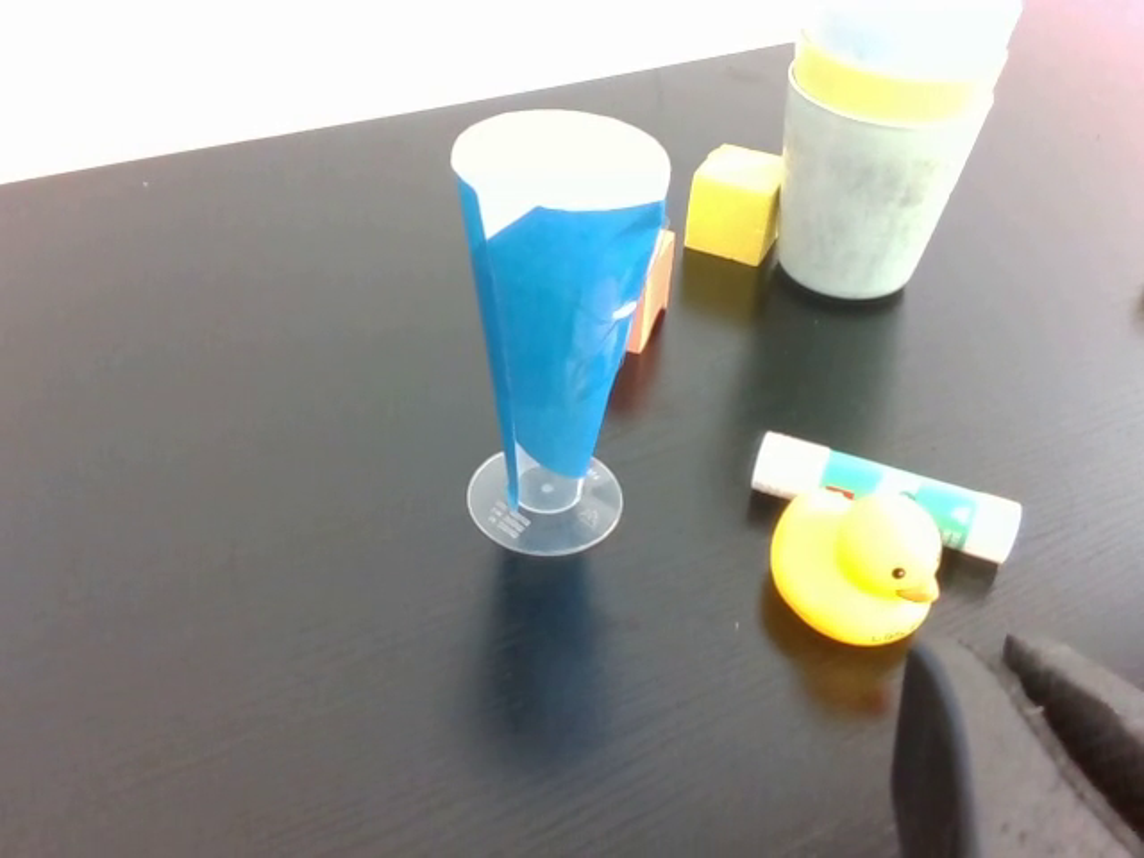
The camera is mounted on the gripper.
Operator: check: width of the rubber duck < 3cm?
Robot: No
Operator: Estimate how far from the lens the rubber duck is. Use centimetres.
Robot: 31.9cm
